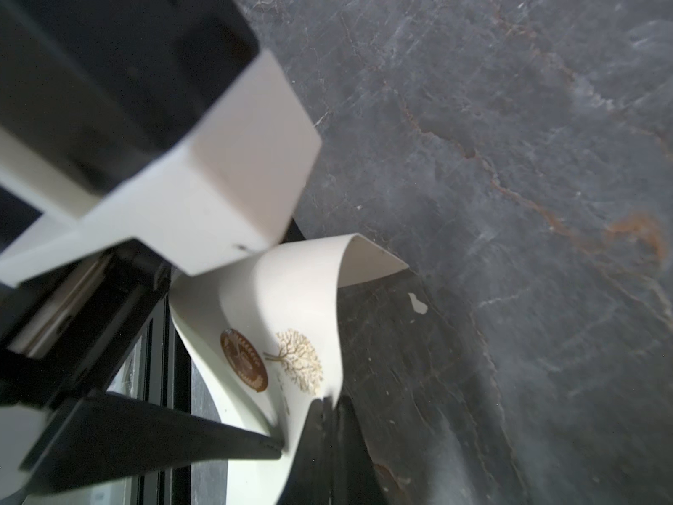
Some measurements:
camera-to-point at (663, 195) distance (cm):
10
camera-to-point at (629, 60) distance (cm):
12
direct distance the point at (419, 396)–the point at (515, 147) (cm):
12
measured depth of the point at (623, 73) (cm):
12
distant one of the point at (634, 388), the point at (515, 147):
point at (515, 147)
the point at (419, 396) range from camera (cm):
13
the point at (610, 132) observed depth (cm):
11
